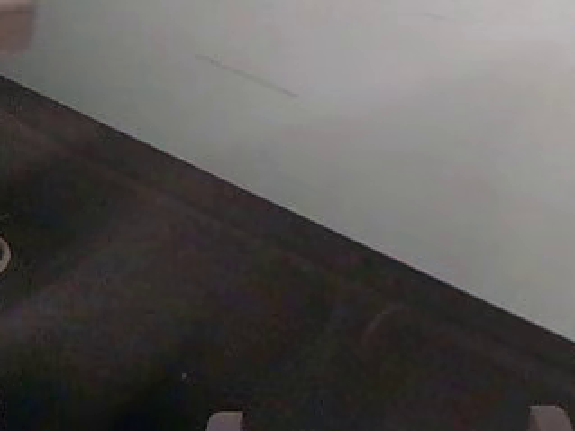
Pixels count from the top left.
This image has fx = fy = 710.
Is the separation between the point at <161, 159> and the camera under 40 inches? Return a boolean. True
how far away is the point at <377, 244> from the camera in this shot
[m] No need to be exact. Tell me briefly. The camera sees the point at <377, 244> at a depth of 0.77 meters.
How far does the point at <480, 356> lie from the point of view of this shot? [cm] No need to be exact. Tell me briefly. In camera coordinates, the point at <480, 356> has a depth of 37 centimeters.
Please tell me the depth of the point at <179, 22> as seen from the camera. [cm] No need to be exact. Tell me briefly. The point at <179, 22> has a depth from the camera of 75 centimeters.
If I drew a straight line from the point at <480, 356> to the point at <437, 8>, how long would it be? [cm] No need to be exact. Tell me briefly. As the crow flies, the point at <480, 356> to the point at <437, 8> is 39 centimeters.
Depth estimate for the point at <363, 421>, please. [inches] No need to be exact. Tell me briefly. The camera sees the point at <363, 421> at a depth of 12 inches.
